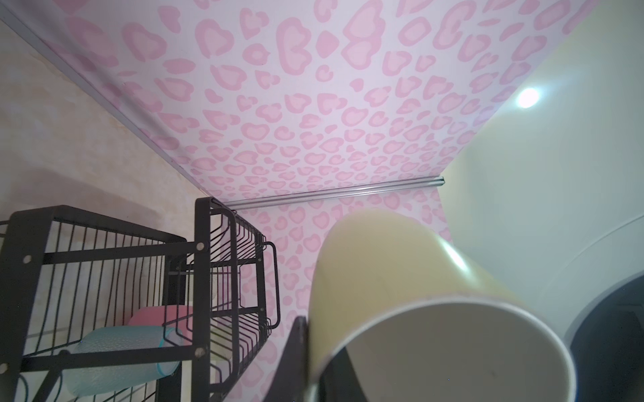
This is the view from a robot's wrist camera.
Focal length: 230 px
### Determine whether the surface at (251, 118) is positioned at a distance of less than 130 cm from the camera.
Yes.

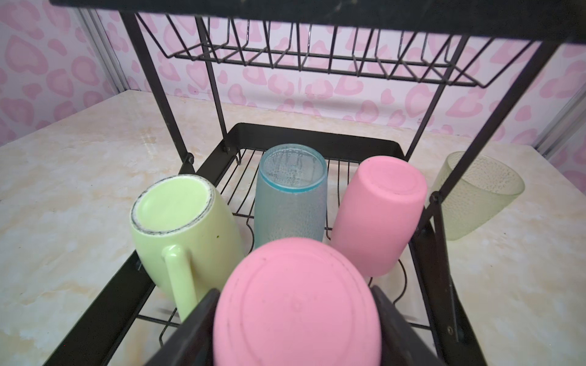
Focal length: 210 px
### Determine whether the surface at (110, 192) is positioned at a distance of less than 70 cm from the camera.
Yes.

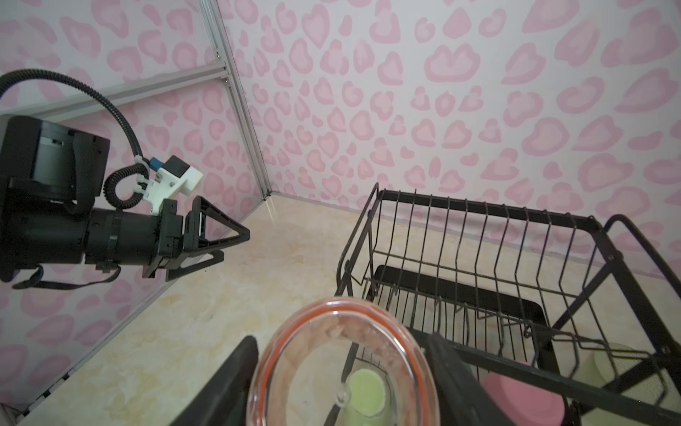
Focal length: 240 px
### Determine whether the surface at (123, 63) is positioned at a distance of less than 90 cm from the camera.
Yes.

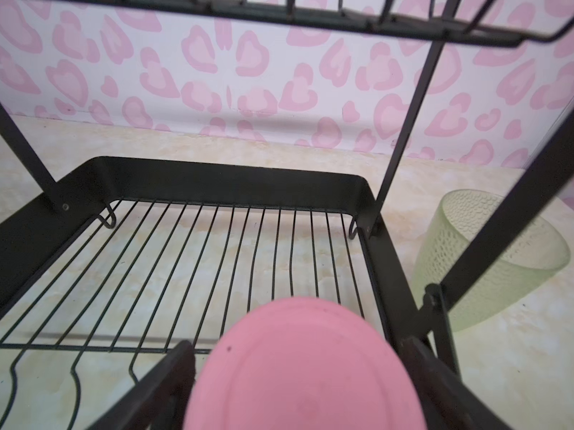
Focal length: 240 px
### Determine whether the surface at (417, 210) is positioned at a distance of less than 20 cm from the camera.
No.

